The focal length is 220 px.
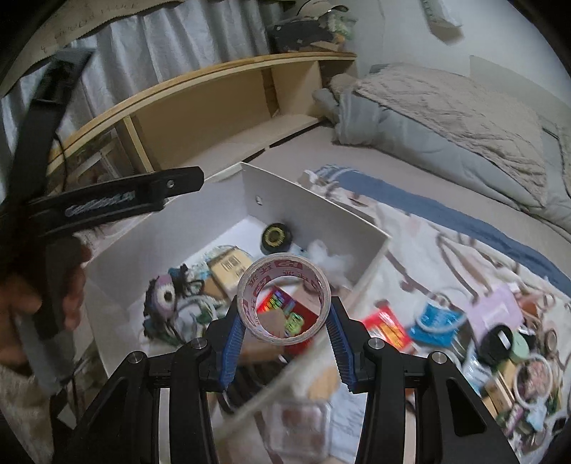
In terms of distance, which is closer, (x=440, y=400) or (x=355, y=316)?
(x=440, y=400)

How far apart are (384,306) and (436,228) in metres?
0.189

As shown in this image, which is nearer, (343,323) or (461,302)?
(343,323)

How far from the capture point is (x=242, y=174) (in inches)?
13.65

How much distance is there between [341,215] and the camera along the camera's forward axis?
251 millimetres

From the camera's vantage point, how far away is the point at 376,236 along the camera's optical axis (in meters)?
0.229

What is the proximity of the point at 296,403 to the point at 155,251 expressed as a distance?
0.992 ft

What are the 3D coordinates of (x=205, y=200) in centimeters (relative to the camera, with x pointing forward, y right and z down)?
(33.4, -13.1, -6.4)

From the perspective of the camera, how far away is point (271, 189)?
0.321 m

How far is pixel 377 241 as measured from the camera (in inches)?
9.10

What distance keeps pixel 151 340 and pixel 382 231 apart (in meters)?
0.317

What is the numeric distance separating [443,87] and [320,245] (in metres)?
0.615

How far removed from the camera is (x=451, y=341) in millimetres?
194

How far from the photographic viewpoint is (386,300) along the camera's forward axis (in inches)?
10.57

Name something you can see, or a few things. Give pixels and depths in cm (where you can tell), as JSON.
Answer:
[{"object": "black round tin", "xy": [276, 236], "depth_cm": 33.4}, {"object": "white box", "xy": [314, 211], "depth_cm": 28.4}, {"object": "blue packet", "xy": [437, 318], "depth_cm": 21.8}, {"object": "patterned sheet", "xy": [446, 257], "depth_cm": 29.3}, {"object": "black lidded jar", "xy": [500, 339]}]

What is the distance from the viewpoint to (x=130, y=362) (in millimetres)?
62

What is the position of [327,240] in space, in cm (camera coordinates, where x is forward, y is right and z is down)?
(29.1, 5.4, 0.0)

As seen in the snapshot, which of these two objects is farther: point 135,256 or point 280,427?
point 135,256
